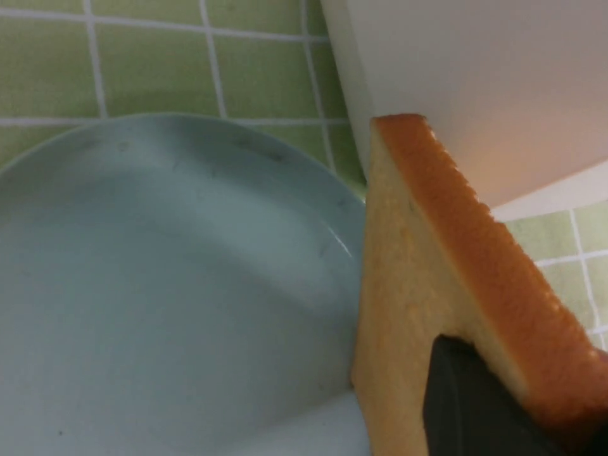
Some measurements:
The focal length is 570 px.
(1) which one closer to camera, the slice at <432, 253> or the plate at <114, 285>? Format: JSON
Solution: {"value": "slice"}
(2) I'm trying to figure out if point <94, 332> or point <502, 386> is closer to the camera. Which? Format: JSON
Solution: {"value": "point <502, 386>"}
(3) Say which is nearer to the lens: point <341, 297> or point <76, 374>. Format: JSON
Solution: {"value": "point <76, 374>"}
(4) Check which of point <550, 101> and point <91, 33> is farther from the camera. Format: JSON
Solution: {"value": "point <91, 33>"}
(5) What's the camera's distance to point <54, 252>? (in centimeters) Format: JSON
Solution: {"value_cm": 18.3}
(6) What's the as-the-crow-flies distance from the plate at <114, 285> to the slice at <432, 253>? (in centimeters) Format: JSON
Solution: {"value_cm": 12.2}
